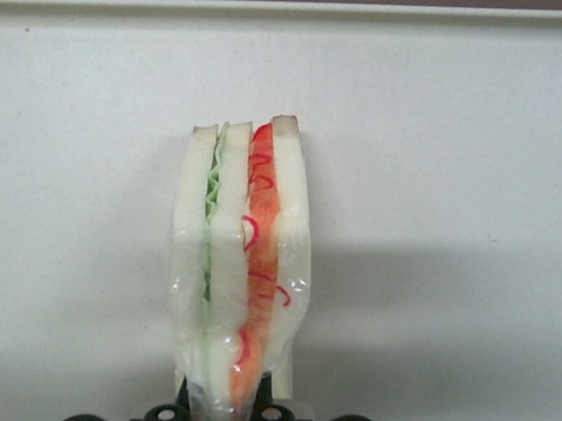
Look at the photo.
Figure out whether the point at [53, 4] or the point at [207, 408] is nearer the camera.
the point at [207, 408]
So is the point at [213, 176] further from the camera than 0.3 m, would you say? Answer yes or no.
no
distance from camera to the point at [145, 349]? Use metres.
about 0.220 m
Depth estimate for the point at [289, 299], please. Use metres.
about 0.139 m
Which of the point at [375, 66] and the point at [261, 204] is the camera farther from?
the point at [375, 66]
